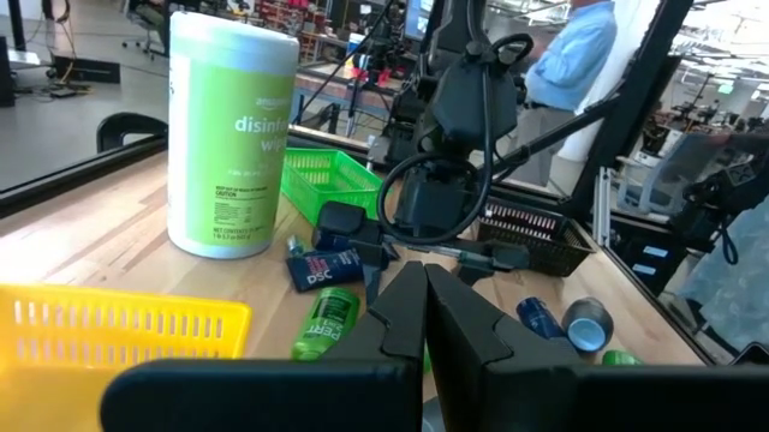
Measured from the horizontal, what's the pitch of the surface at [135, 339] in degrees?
77°

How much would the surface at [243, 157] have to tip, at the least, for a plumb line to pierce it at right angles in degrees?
89°

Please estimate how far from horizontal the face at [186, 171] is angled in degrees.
89°

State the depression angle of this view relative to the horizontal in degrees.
26°

